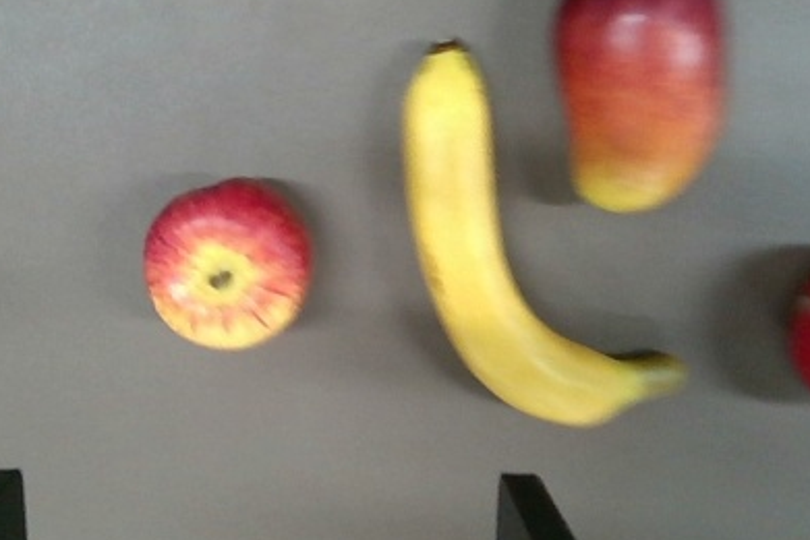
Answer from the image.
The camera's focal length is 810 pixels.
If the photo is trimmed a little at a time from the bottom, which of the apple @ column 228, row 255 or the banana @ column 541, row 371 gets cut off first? the banana
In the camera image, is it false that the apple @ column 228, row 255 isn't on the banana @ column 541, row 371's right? no
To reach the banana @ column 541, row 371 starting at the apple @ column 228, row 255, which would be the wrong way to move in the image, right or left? left
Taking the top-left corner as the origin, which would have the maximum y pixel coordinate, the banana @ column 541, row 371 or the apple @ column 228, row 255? the banana
